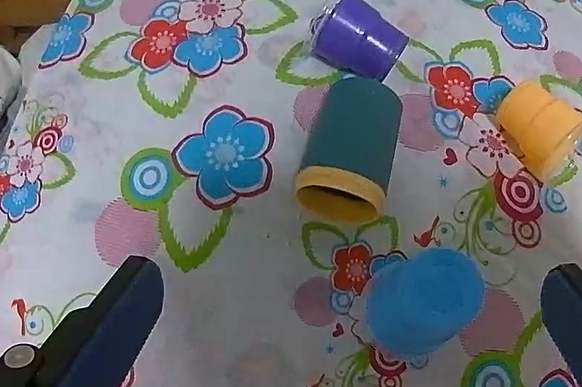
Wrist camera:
Prompt: Estimate the real-world distance between the purple cup at x=354, y=38 and the blue cup at x=420, y=303. A rough figure will do. Write numbers in words.
Response: Twenty-four centimetres.

Prompt: What's the purple cup at x=354, y=38's width? A rough figure will do. Write numbers in words.
Response: Eight centimetres.

